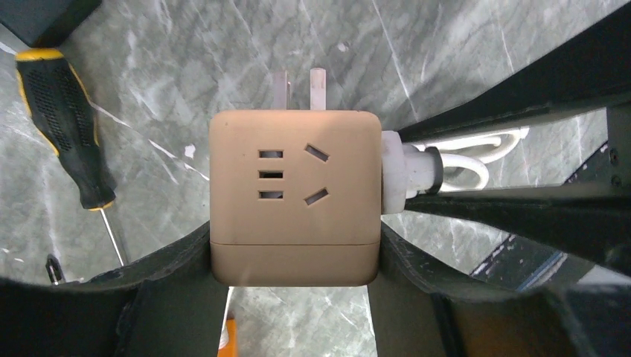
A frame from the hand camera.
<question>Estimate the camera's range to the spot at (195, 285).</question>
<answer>9.0 centimetres.</answer>
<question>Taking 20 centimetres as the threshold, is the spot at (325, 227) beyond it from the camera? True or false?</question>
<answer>False.</answer>
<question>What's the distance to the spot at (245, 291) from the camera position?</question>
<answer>24.3 centimetres.</answer>
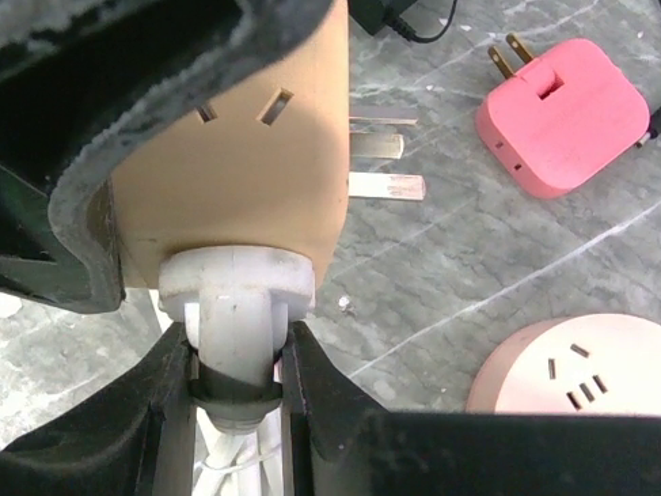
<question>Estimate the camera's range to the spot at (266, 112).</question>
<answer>10.8 centimetres.</answer>
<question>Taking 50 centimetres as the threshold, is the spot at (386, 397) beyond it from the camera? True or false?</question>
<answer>False.</answer>
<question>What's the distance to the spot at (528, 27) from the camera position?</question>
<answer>29.8 centimetres.</answer>
